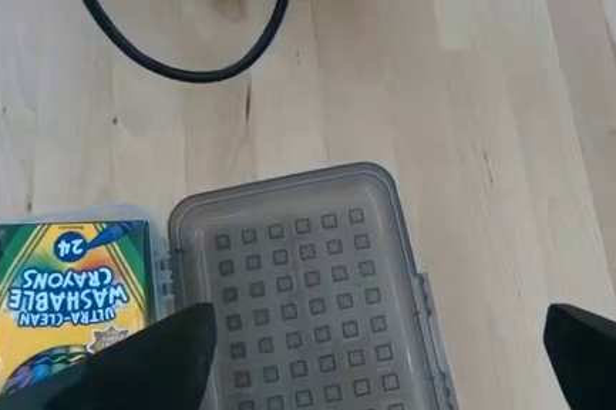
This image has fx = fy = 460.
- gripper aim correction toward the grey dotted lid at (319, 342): Left 17mm, down 88mm.
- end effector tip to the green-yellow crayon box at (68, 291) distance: 182mm.
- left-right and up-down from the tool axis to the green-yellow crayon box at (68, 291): Left 140mm, down 40mm.
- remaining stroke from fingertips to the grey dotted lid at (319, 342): 143mm.
